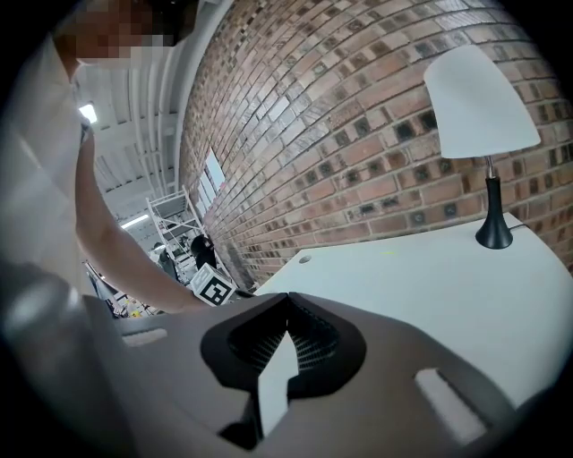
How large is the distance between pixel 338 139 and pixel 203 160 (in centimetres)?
117.6

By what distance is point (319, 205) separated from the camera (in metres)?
0.519

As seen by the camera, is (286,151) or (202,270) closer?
(202,270)

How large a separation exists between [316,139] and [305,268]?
1.494 feet

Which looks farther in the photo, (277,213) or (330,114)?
(277,213)

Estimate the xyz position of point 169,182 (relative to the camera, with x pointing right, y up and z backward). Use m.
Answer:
(-2.722, 1.046, -2.436)

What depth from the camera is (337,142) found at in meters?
0.374

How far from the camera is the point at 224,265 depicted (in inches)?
79.46

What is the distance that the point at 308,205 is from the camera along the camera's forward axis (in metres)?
0.552

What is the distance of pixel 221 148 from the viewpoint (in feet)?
2.554

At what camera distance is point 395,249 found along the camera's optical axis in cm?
32.7

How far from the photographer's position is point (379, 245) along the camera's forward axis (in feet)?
1.265

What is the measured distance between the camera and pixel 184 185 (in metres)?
1.853

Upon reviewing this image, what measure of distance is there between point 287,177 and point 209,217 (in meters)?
1.357

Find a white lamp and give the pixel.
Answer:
(480, 117)

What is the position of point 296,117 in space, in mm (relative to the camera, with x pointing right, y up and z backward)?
(29, 397, -410)

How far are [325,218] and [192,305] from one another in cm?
49.8

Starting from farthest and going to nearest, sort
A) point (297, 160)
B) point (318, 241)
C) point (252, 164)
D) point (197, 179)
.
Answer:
point (197, 179)
point (252, 164)
point (318, 241)
point (297, 160)
